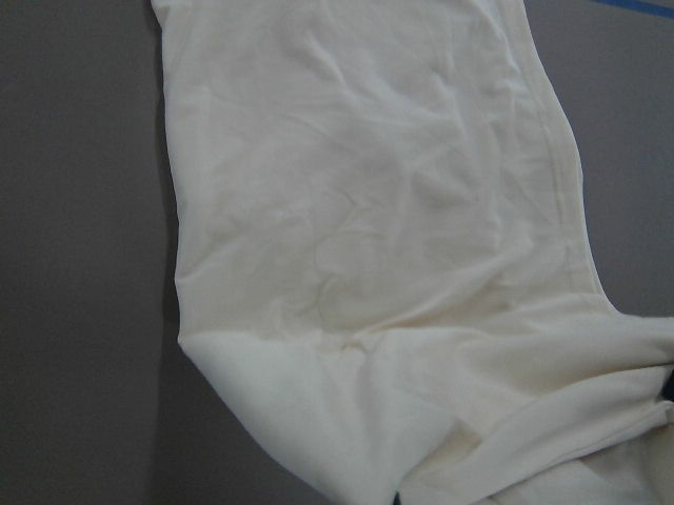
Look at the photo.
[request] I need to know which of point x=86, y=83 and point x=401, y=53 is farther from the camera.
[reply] Point x=401, y=53.
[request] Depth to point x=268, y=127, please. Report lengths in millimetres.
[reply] 309 mm.
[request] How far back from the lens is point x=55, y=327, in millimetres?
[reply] 272 mm.
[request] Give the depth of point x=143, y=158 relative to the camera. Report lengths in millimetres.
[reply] 296 mm.
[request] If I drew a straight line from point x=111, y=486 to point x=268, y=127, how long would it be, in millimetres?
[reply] 227 mm.
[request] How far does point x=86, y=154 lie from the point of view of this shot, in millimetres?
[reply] 288 mm.
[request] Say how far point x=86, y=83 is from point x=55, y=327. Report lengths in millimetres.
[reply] 145 mm.
